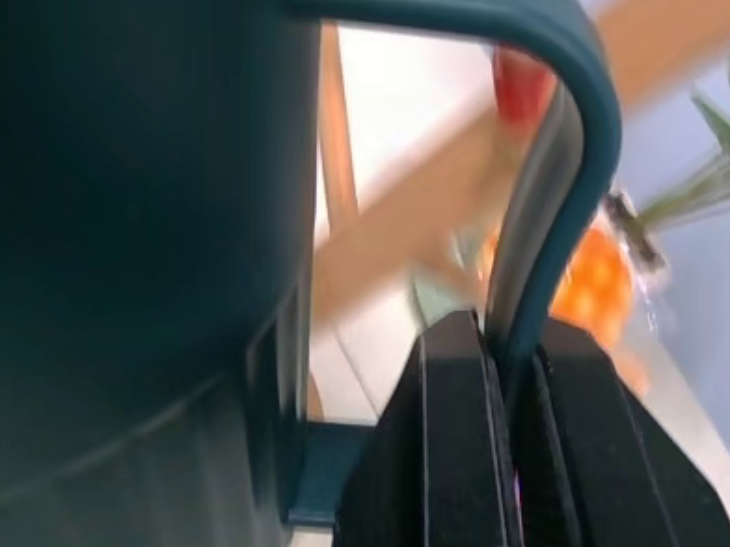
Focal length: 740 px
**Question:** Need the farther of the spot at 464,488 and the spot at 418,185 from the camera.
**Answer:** the spot at 418,185

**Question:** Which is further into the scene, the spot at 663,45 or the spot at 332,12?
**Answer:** the spot at 663,45

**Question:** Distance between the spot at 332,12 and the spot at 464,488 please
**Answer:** 0.043 m

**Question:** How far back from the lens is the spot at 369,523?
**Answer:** 0.063 m

